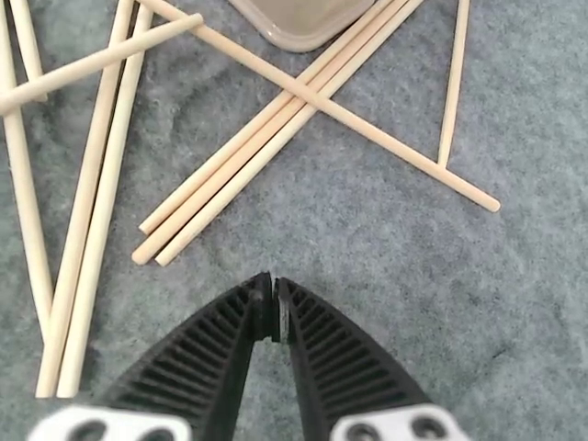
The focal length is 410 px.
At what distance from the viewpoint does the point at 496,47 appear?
23.3 centimetres

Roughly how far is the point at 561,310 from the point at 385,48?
0.495ft

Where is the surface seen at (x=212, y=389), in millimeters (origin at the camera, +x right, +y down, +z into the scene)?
(-19, 34, 85)

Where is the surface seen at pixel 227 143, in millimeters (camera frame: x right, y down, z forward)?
(-31, -31, 169)

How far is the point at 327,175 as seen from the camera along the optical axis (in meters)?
0.180

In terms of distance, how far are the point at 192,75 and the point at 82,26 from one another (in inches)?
1.89

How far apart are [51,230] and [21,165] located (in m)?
0.025

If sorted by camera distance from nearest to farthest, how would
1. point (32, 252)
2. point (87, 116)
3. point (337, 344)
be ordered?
point (337, 344) → point (32, 252) → point (87, 116)

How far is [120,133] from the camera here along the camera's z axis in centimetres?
15.6

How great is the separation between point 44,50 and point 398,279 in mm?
170

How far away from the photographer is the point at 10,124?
0.479ft

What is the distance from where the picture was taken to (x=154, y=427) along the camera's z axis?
0.233ft

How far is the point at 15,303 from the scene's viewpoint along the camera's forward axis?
0.441ft

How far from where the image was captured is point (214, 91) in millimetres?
177

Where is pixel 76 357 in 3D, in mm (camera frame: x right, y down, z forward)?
(-71, 43, 130)

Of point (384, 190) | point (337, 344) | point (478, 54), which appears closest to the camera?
point (337, 344)

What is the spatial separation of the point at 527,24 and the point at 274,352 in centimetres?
23.9

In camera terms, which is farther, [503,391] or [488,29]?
[488,29]

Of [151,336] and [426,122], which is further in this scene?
[426,122]

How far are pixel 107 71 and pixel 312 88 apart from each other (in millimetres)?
85

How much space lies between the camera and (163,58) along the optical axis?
175 millimetres

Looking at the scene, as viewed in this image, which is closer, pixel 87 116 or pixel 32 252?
pixel 32 252

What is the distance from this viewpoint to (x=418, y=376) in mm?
164
